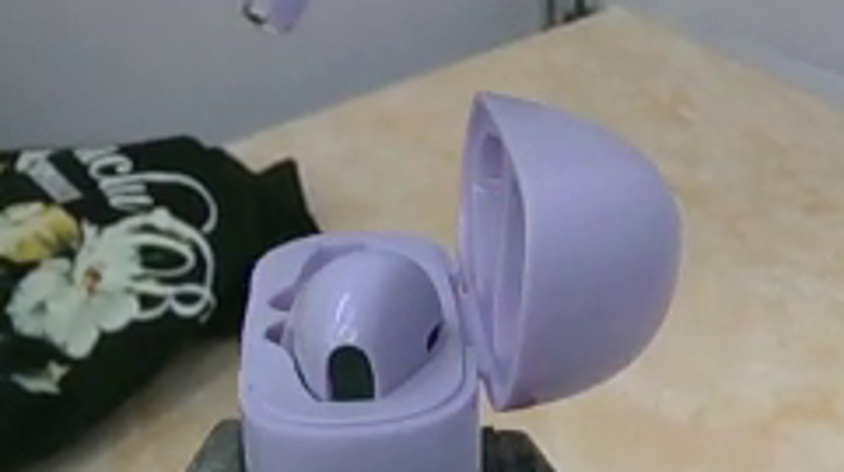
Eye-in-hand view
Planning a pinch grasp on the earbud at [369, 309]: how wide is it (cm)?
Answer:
1.3 cm.
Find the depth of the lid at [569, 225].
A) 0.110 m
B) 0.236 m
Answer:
A
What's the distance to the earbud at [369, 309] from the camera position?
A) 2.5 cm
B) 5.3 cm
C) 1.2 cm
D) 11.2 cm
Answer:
D
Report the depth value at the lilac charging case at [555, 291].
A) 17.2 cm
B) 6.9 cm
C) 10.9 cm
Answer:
C
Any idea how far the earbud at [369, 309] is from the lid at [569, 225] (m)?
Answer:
0.018 m.
